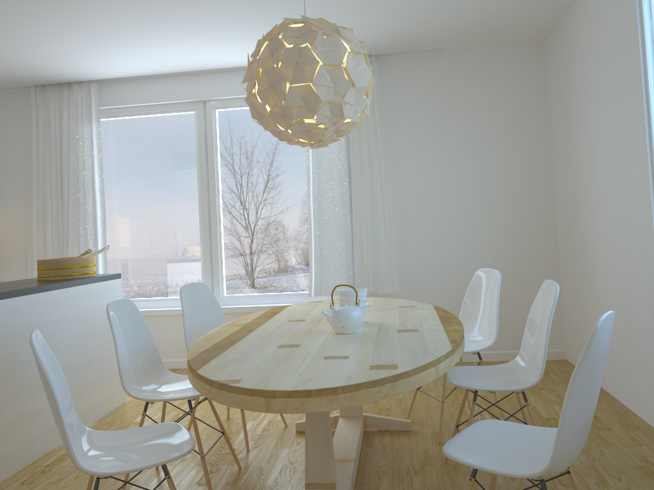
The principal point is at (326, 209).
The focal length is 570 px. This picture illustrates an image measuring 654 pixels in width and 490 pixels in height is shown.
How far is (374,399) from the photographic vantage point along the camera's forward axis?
5.50 ft

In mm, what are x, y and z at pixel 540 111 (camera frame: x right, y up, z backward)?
(1831, 841, -4844)

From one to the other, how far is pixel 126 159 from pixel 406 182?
105 inches

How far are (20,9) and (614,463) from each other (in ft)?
14.0

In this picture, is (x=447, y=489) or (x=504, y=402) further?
(x=504, y=402)

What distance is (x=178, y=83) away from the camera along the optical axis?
5.26 meters

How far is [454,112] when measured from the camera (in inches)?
194

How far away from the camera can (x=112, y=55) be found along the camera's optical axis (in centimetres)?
460

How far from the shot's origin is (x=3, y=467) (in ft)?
9.42

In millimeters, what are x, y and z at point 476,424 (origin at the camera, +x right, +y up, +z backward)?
(522, -750, -1968)

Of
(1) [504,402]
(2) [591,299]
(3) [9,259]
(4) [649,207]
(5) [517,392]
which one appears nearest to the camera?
(5) [517,392]

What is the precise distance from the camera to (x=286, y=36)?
8.27ft

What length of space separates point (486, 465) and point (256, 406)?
0.69 metres

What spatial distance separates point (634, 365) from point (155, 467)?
2762 millimetres

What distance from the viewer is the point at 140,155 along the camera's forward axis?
17.7ft

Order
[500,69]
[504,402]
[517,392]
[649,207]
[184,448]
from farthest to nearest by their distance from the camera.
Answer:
[500,69] > [504,402] > [649,207] > [517,392] > [184,448]

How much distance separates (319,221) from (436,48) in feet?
5.93

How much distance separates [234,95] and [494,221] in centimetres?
258

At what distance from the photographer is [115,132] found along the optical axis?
5.42m

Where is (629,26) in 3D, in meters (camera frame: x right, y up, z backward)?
(1.68, 1.02, -3.13)

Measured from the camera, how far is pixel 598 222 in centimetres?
379

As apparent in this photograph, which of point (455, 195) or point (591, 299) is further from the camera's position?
point (455, 195)
